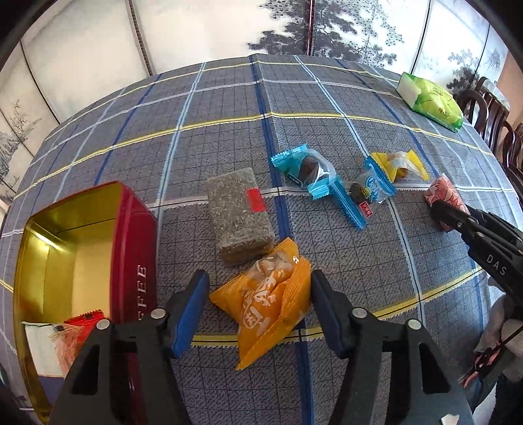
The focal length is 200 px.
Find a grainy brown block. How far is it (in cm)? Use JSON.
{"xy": [244, 232], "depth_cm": 12.0}
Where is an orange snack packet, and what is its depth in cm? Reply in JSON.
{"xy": [267, 300], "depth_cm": 9.3}
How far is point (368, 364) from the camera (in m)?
0.05
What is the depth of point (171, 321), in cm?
7.1
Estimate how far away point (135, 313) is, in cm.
9.3
